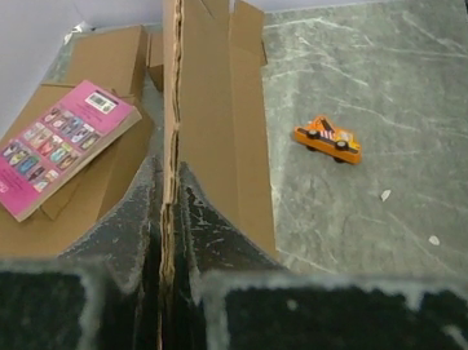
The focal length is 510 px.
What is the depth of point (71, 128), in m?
0.665
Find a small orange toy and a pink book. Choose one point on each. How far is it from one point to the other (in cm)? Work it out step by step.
Small orange toy: at (321, 137), depth ~ 63.3 cm
Pink book: at (42, 158), depth ~ 64.2 cm
Offset in the image plane ~ 35.3 cm
Depth offset = 64.2 - 63.3 = 0.9 cm
Total distance = sqrt(offset in the image plane**2 + depth offset**2) = sqrt(35.3**2 + 0.9**2) = 35.3 cm
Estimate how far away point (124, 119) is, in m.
0.646
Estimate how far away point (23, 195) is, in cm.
60.4
